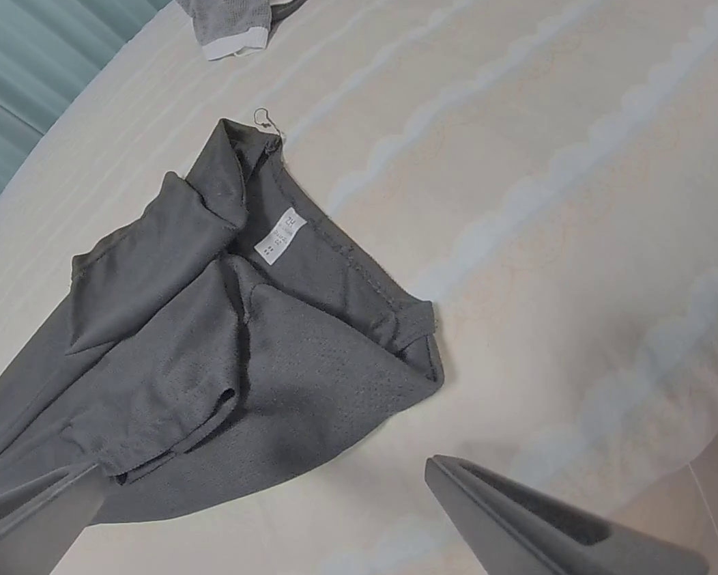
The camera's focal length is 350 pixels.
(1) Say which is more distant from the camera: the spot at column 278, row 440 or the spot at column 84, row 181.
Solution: The spot at column 84, row 181.
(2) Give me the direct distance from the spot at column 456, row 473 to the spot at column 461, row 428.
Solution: ~1.5 inches.
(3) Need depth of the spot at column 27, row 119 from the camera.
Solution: ~41.2 inches.
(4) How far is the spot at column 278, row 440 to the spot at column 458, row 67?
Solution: ~8.9 inches.
